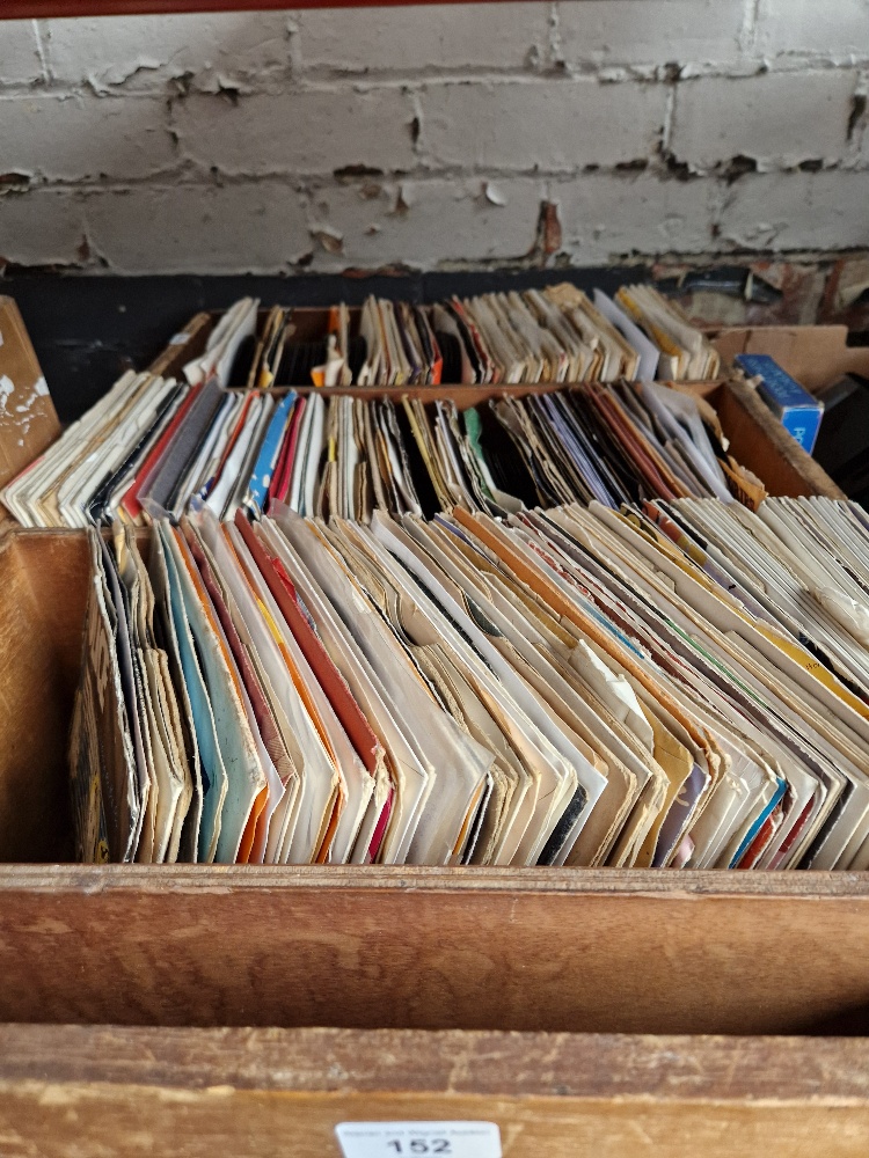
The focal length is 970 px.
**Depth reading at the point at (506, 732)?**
Approx. 0.40m.

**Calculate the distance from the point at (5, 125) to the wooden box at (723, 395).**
Approx. 0.66m.

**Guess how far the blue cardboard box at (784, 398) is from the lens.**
Approx. 0.69m.

